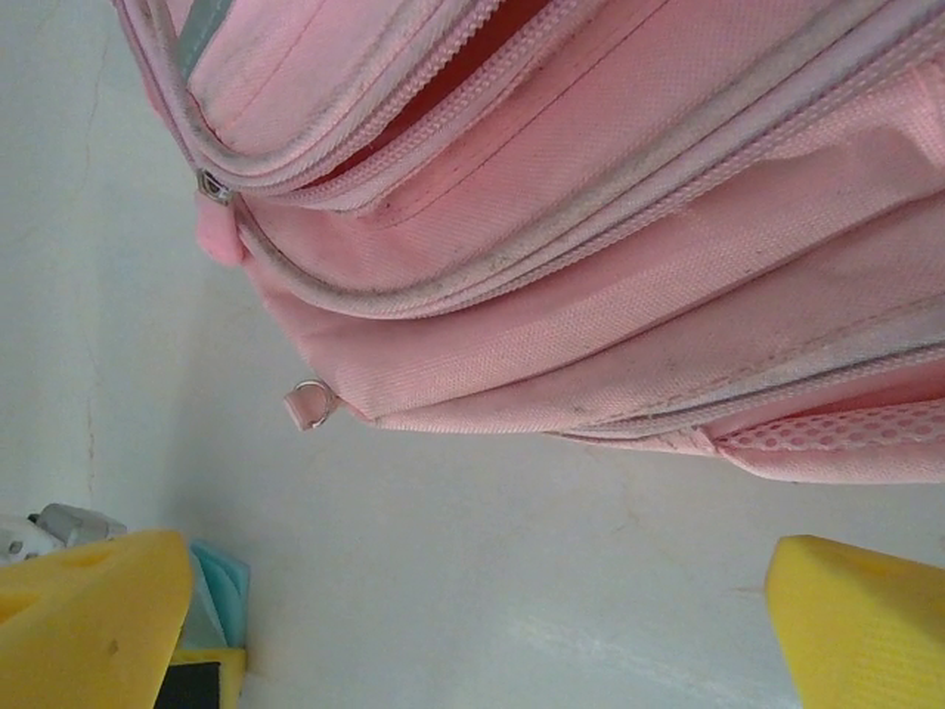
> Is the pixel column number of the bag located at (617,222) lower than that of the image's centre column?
no
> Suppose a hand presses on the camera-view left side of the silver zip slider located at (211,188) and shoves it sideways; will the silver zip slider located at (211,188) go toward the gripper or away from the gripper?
toward the gripper
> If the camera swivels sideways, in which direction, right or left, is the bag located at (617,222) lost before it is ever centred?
left
